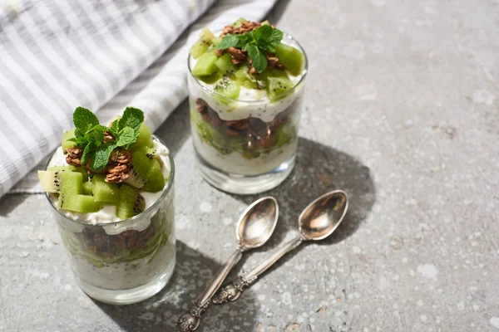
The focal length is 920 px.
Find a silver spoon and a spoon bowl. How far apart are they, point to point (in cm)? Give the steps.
Silver spoon: pixel (308, 230), depth ≈ 62.9 cm
Spoon bowl: pixel (257, 223), depth ≈ 63.1 cm
Offset across the image ≈ 3.6 cm
Depth offset = 63.1 − 62.9 = 0.2 cm
Distance = √(offset across the image² + depth offset²) = √(3.6² + 0.2²) = 3.6 cm
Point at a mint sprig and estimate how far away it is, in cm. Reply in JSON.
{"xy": [96, 135], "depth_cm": 51.9}
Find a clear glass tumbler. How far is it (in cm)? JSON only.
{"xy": [123, 250], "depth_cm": 53.5}
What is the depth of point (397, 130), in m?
0.712
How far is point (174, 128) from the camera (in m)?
0.702
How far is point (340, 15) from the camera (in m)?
0.821
